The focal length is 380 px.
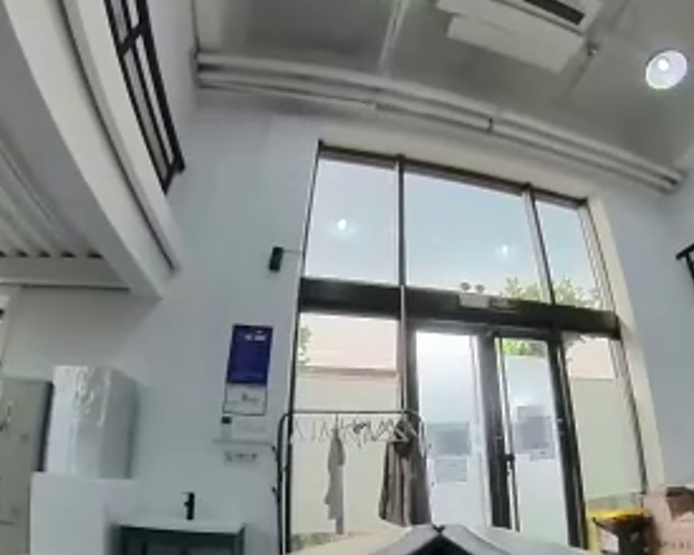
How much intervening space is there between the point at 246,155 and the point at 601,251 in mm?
4031

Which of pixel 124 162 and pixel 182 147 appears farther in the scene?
pixel 182 147

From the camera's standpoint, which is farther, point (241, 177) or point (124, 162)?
point (241, 177)

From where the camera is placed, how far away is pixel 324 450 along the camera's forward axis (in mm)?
2611

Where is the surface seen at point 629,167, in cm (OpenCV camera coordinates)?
(356.5, -159.4, 410.4)

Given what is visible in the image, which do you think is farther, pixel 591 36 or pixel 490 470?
pixel 591 36

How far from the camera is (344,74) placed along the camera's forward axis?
3733mm

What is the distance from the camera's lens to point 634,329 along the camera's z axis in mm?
3217

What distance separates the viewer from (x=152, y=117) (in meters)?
2.839

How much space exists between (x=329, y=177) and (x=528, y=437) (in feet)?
10.402

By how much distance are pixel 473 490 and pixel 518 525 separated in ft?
1.694

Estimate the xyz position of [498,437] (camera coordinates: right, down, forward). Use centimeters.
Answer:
(125.0, 134.9, 283.9)

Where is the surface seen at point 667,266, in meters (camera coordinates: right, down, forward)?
(3.926, -0.293, 3.726)

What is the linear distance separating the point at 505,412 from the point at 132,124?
3.376 meters

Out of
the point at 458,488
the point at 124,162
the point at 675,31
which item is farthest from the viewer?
the point at 675,31

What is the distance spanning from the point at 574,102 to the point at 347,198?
3438mm

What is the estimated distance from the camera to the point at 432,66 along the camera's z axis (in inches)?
175.39

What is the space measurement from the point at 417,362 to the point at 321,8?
3.956 meters

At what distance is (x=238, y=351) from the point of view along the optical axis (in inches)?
108.48

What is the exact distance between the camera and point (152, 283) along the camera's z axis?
2.706 meters

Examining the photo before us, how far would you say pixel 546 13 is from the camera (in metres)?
3.174

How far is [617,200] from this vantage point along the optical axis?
13.595ft

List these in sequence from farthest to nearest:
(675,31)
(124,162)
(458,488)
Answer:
(675,31) > (458,488) > (124,162)
